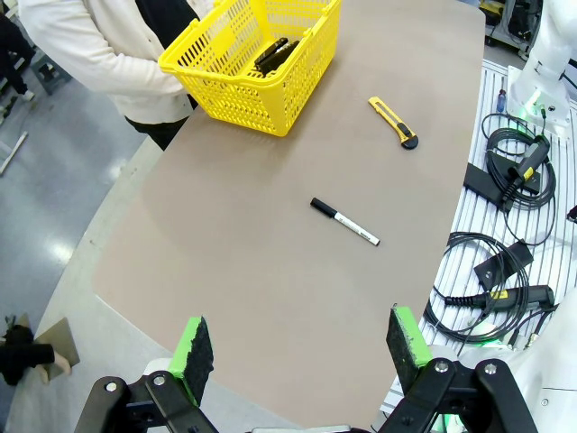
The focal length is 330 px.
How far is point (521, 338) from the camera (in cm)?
49.4
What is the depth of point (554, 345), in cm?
29.5
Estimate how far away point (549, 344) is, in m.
0.300
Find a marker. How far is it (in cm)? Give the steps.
Location: (321, 207)
Edges: (312, 201), (379, 243)
Span in the image = √((379 − 312)² + (243 − 201)²) = 79 px
Real span ≈ 13.5 cm
Depth = focal length × real span ÷ span in the image = 330 × 13.5 ÷ 79 = 56.4 cm
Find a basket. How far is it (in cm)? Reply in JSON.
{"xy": [211, 58], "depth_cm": 62.1}
